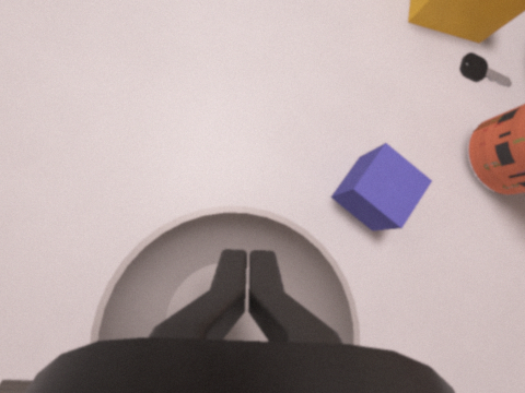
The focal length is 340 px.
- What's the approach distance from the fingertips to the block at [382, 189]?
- About 69 millimeters
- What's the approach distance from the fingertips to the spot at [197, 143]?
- About 96 millimeters
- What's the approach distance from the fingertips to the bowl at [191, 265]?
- About 48 millimeters
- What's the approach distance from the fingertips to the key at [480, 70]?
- About 160 millimeters
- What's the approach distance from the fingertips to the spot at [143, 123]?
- About 97 millimeters
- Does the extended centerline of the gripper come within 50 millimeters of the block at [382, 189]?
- No
